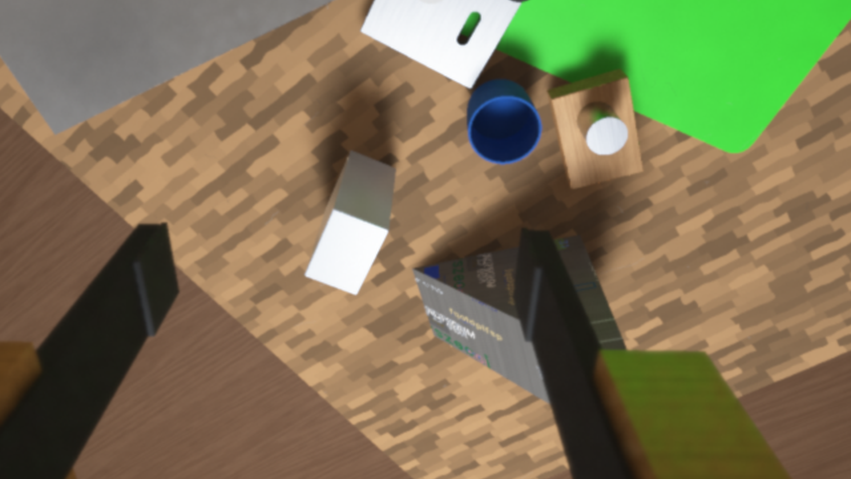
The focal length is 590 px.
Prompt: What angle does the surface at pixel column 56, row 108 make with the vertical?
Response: 58°

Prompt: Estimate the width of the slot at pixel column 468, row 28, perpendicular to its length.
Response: 8 millimeters

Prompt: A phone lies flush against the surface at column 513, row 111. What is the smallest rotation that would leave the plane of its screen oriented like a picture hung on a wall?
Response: 90°

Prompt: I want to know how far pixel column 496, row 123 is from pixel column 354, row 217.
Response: 125 millimeters

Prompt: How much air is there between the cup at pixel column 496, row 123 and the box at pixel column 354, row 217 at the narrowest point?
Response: 61 millimeters

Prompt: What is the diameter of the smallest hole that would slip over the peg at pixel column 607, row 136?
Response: 24 millimeters

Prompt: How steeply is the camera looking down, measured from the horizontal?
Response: 57°

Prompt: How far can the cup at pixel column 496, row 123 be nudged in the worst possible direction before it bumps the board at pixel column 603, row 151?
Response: 11 millimeters

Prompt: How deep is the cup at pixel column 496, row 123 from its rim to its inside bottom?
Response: 35 millimeters

